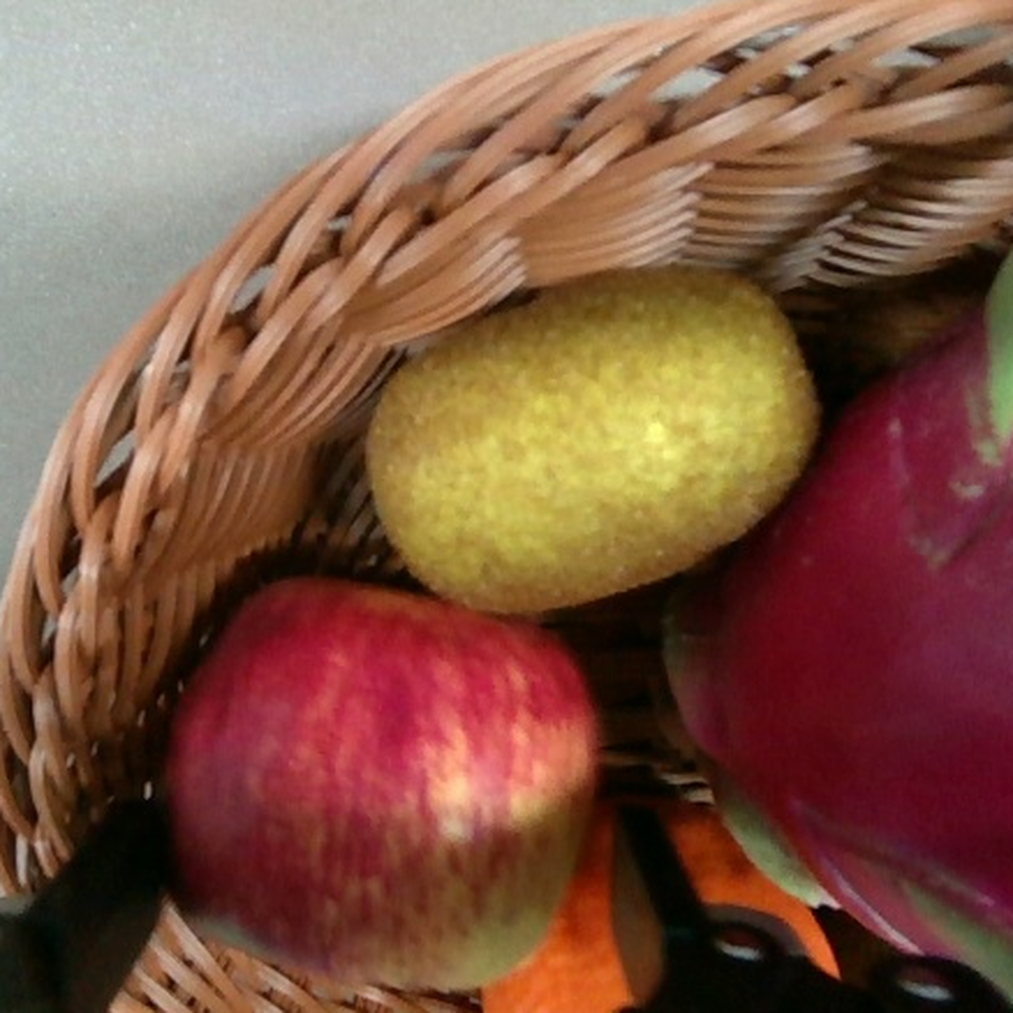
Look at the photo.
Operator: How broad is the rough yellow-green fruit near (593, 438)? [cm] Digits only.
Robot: 4.3
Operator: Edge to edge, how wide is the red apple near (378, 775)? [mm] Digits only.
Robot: 64
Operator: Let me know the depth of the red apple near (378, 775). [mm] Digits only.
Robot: 122
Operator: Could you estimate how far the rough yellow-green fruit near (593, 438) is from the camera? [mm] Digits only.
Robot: 113
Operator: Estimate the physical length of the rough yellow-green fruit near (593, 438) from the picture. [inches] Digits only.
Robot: 2.4
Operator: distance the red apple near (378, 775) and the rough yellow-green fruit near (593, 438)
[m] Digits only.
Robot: 0.054
